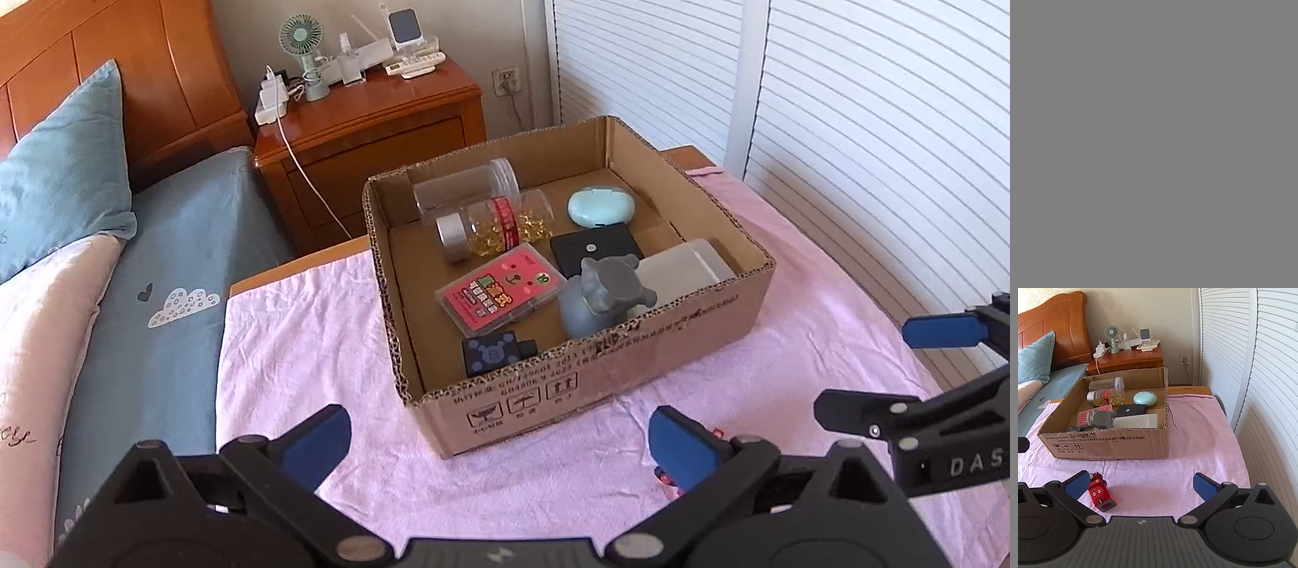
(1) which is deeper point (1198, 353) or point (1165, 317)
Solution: point (1198, 353)
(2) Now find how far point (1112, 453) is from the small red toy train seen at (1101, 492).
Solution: 9 cm
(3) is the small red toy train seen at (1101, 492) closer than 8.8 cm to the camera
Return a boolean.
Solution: false
